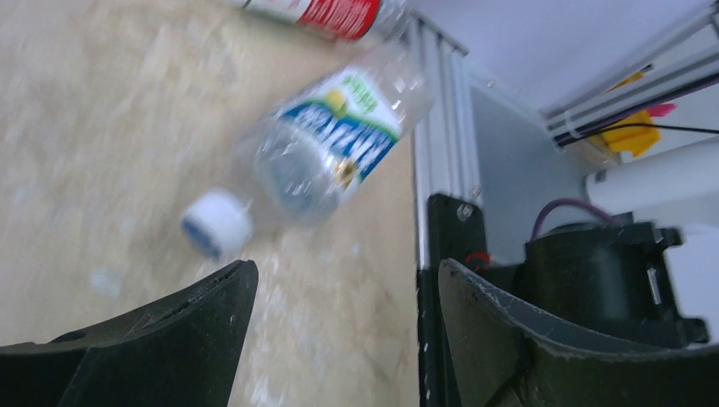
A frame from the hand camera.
In the image, the sideways direction toward the bottle near <315, 146> for the gripper is left.
The displacement taking the red label near <342, 17> to the blue label near <355, 137>, expressed in the camera's left/right, up/down and forward/back, is 1.1 cm right, 9.9 cm down and 6.0 cm back.
Sliding the red label near <342, 17> over to the bottle near <315, 146> would move it in the image in this vertical direction: down.
